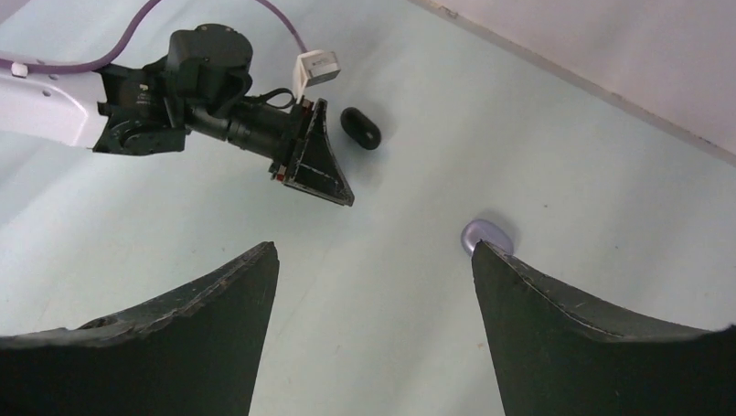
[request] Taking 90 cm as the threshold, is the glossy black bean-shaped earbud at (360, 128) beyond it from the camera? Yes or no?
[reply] no
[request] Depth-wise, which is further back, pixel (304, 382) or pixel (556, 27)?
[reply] pixel (556, 27)
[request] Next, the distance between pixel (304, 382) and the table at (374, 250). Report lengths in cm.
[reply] 16.9 cm
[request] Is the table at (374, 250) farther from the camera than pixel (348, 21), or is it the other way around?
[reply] pixel (348, 21)
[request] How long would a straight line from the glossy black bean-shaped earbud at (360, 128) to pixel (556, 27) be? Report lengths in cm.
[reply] 29.4 cm
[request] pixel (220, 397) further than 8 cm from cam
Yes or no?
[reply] yes
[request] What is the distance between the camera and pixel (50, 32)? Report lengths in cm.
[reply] 62.8 cm
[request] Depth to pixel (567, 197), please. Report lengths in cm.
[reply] 49.1 cm
